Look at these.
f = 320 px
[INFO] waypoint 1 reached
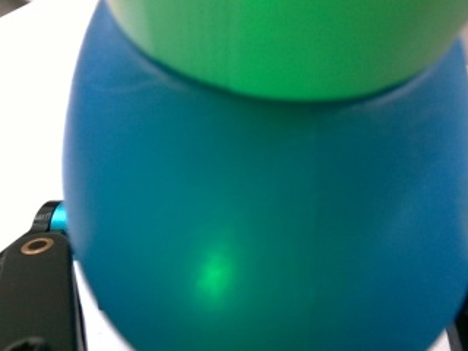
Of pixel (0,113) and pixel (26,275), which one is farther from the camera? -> pixel (0,113)
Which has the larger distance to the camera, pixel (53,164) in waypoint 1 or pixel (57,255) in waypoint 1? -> pixel (53,164) in waypoint 1
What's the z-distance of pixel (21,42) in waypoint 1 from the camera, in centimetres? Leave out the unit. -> 29
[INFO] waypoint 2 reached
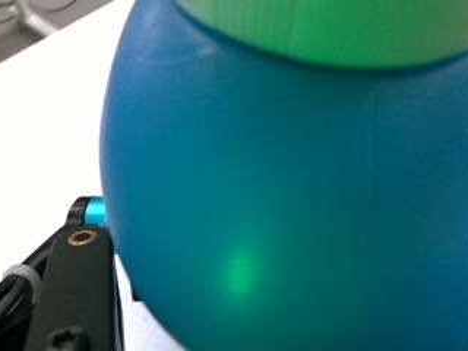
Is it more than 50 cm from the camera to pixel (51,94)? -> No
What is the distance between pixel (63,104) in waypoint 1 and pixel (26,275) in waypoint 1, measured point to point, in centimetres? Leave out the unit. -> 22
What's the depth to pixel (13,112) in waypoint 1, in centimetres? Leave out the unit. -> 24
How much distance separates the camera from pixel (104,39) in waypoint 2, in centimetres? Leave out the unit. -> 35
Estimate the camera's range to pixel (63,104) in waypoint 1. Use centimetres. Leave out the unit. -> 25
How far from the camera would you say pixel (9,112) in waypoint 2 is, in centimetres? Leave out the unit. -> 28
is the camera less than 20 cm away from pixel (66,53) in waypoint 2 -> No
